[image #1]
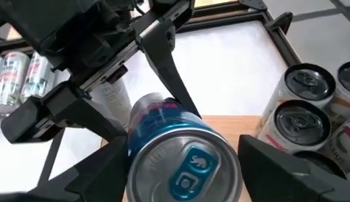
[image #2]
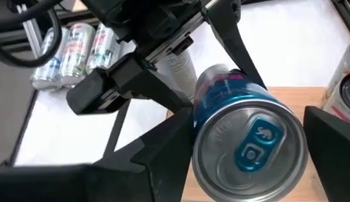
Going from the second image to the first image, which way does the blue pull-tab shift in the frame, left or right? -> left
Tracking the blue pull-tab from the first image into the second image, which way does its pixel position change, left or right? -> right
